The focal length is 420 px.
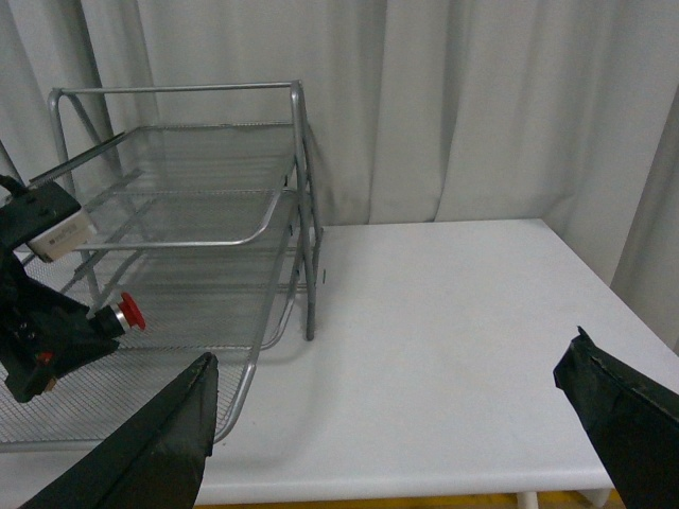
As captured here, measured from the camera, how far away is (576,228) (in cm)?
71.8

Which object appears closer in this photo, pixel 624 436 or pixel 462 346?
pixel 624 436

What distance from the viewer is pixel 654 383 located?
80 mm

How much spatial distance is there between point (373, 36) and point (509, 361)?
0.460m

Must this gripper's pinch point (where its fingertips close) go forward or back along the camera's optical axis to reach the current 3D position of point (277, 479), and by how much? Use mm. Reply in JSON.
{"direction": "forward", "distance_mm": 251}

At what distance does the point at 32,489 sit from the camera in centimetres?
34.1

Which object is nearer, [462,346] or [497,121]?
[462,346]

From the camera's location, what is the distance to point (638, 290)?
698 mm

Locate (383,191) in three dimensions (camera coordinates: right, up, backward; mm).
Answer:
(73, 114, -707)

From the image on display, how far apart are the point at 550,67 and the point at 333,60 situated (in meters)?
0.312

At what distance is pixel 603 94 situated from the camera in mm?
626

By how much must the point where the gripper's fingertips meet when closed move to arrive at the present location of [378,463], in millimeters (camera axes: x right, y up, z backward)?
(25, -154, -262)

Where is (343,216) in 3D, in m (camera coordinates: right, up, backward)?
(0.006, 0.075, -0.738)

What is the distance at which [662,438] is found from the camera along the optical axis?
7.2 cm

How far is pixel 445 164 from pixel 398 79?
6.20 inches

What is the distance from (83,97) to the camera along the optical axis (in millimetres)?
599

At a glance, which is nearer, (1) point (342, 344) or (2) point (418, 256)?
(1) point (342, 344)

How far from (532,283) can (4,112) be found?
0.818m

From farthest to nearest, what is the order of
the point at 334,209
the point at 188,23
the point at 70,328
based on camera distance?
the point at 334,209 > the point at 188,23 > the point at 70,328

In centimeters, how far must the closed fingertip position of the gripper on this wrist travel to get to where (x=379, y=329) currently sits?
42.1

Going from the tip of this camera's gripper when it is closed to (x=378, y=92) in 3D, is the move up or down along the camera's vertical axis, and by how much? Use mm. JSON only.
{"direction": "up", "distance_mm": 270}

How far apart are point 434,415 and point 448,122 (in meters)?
0.443

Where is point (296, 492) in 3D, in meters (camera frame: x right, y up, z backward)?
(-0.036, -0.194, -0.349)

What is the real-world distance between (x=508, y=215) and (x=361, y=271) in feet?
1.016

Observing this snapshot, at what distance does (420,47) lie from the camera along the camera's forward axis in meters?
0.586

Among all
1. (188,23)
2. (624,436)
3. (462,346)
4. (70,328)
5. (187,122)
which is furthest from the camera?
(187,122)

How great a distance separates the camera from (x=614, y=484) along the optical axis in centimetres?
8.5
